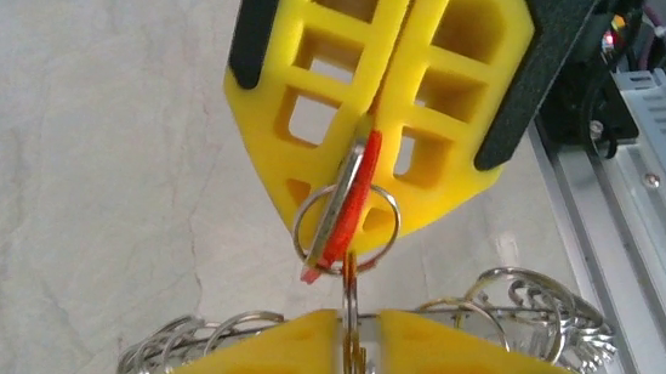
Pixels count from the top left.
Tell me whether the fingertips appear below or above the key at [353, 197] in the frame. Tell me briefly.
In the frame, the fingertips are below the key at [353, 197].
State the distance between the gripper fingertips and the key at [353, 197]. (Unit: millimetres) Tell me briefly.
The key at [353, 197] lies roughly 31 mm from the fingertips.
